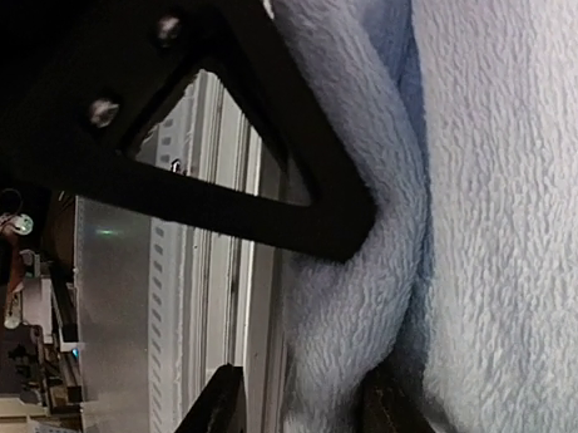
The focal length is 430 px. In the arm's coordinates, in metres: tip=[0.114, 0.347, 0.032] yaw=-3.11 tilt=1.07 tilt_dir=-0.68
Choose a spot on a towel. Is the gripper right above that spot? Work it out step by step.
Towel: pixel (546, 348)
Where the gripper would land: (301, 381)
Error right in the picture: about 0.050 m
Error up in the picture: about 0.010 m
Picture right, in the arm's axes = (cos(yaw), sin(yaw)) = (cos(-3.11), sin(-3.11)) = (-1.000, -0.032)
Picture up, in the arm's axes = (-sin(yaw), cos(yaw)) = (0.032, -1.000)
Move = error right * picture right + error up * picture up = 0.050 * (-1.000, -0.032) + 0.010 * (0.032, -1.000) = (-0.050, -0.012) m
Target = tip + move = (0.114, 0.347) + (-0.050, -0.012) = (0.064, 0.335) m
Length of the move = sqrt((-0.050)^2 + (-0.012)^2) = 0.051 m
Lined up (within 0.02 m)? 0.051 >= 0.02, so no
